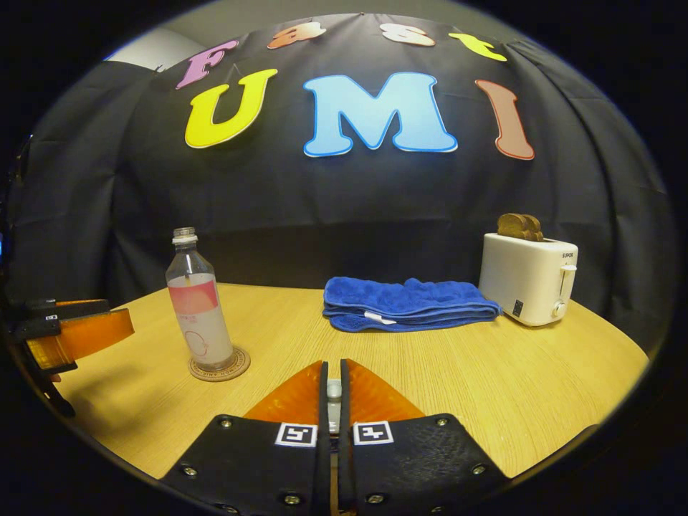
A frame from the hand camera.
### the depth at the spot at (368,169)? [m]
0.531 meters from the camera.

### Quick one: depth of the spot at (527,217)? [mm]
Close to 352 millimeters.

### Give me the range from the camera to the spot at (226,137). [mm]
Around 532 millimeters.

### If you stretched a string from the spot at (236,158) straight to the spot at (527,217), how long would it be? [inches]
Around 29.9 inches.

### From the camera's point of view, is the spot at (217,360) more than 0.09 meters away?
Yep

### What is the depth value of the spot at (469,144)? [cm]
Depth: 47.7 centimeters.

